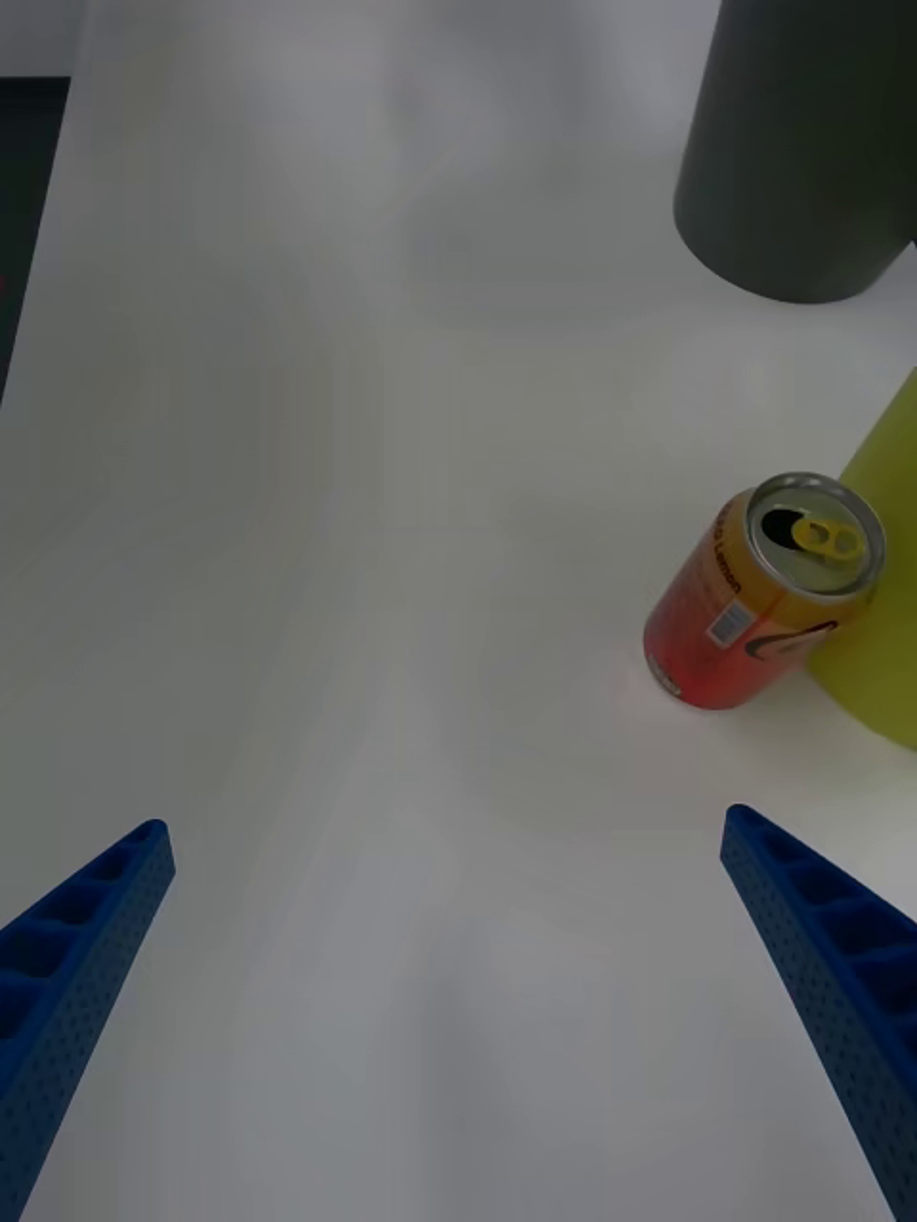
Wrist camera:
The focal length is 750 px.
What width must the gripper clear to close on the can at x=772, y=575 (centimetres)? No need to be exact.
6 cm
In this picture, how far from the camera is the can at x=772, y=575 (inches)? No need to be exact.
11 in
